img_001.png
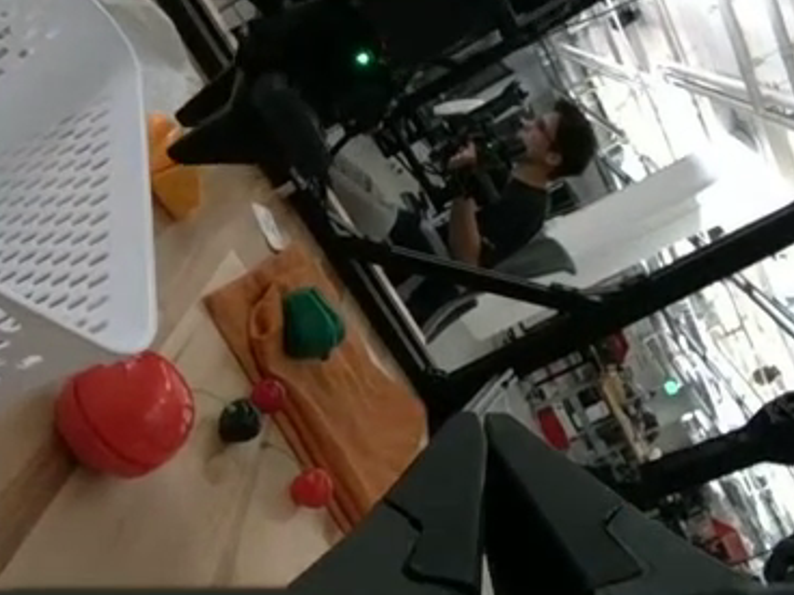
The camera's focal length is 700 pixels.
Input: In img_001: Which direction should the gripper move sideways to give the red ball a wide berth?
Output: right
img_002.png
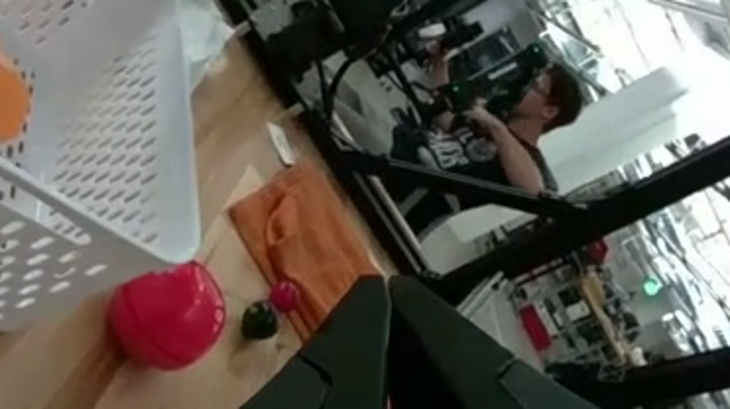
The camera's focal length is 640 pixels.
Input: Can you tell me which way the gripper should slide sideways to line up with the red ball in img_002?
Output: left
